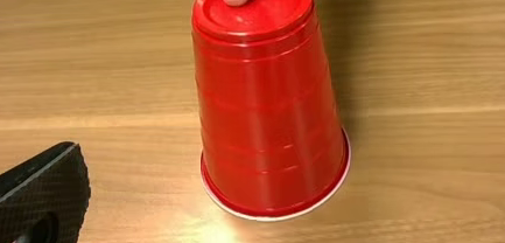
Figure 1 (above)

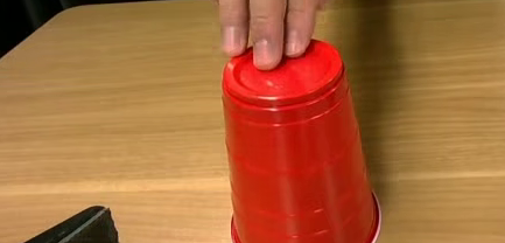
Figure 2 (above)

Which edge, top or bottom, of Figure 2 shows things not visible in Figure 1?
top

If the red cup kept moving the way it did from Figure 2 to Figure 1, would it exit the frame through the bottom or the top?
the top

